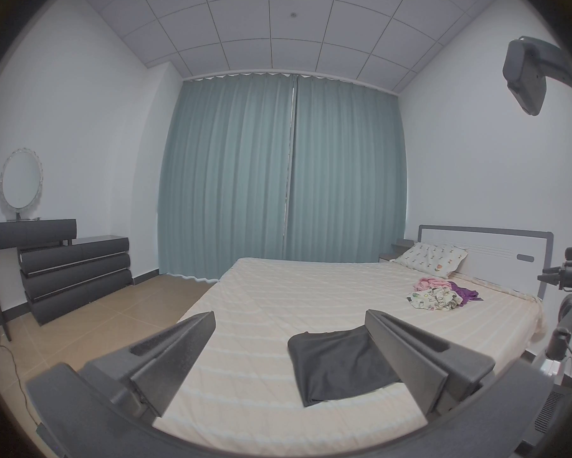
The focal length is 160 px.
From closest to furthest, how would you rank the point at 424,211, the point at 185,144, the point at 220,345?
the point at 220,345, the point at 424,211, the point at 185,144

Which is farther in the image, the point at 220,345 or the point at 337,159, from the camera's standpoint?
the point at 337,159

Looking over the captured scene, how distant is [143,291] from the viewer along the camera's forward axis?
129.3cm

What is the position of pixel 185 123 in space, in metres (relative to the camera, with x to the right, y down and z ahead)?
(-1.355, -1.431, 1.792)

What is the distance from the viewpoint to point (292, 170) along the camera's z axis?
1.88 metres

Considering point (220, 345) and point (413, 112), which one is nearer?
point (220, 345)

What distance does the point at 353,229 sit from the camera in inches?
76.10

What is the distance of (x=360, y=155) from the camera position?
1892mm

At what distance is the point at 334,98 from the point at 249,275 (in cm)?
241.7

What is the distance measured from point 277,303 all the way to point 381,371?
1.647 feet

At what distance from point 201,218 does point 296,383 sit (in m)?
1.96

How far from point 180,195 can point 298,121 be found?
1.76m

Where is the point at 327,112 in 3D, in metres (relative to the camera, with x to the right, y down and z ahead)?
(0.538, -1.536, 1.863)

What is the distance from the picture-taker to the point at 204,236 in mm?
1890

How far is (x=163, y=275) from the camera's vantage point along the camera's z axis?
184.2cm

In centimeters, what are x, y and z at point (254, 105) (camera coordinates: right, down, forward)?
(-41.8, -160.8, 182.2)

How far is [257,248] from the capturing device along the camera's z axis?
1.91m

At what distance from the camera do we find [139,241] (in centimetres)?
152.6

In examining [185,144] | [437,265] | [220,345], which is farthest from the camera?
[185,144]

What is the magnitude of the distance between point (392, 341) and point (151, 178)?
2.43 m

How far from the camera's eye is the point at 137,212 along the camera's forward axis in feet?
4.88

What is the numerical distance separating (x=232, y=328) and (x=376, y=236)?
6.579 feet
